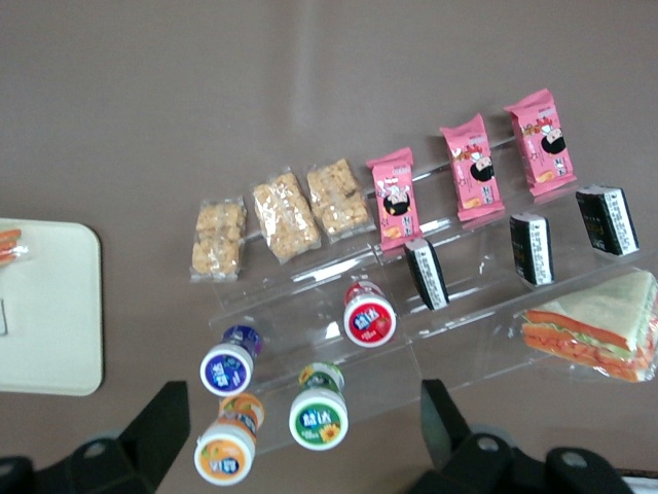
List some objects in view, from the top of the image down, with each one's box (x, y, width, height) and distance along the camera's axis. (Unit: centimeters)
1. pink snack package: [505, 89, 71, 108]; 48.7 cm
2. pink snack package: [440, 113, 64, 108]; 49.8 cm
3. clear plastic display stand: [210, 141, 446, 312]; 59.0 cm
4. pink snack package: [367, 148, 56, 103]; 50.8 cm
5. black rectangular package: [576, 185, 63, 71]; 43.0 cm
6. black rectangular package: [510, 213, 44, 73]; 42.9 cm
7. white tray: [0, 218, 103, 177]; 60.2 cm
8. black rectangular package: [404, 239, 45, 72]; 43.6 cm
9. wrapped sandwich: [522, 271, 136, 111]; 34.4 cm
10. white plastic bottle: [343, 281, 54, 67]; 42.1 cm
11. white plastic bottle: [199, 325, 62, 71]; 42.7 cm
12. white plastic bottle: [289, 362, 60, 89]; 36.7 cm
13. white plastic bottle: [194, 393, 70, 93]; 37.4 cm

